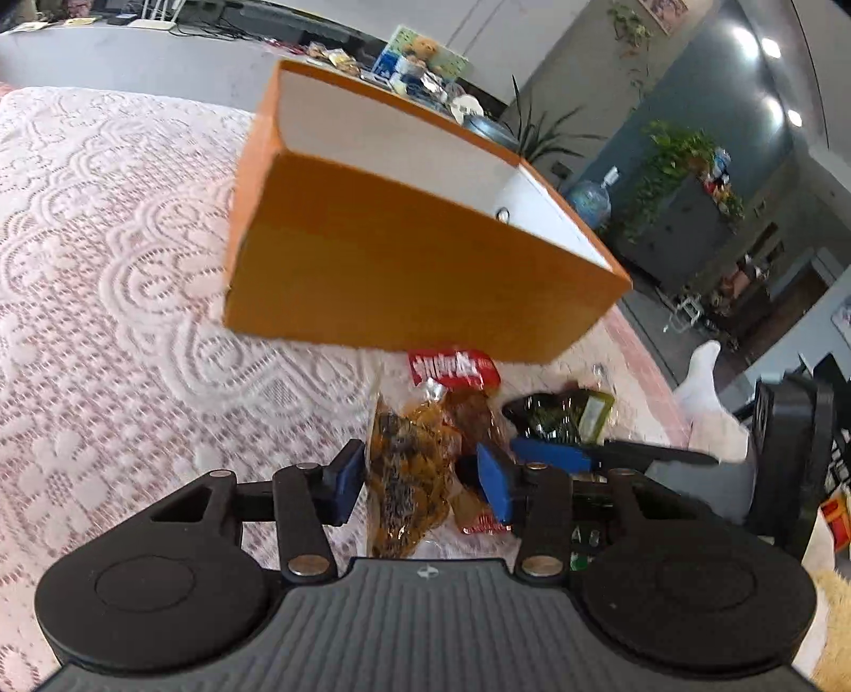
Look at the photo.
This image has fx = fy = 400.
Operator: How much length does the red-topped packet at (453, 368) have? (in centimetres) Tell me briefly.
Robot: 6.2 centimetres end to end.
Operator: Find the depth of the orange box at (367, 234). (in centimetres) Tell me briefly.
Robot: 17.9 centimetres from the camera.
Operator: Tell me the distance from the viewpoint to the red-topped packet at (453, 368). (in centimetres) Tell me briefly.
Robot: 26.5 centimetres or so.
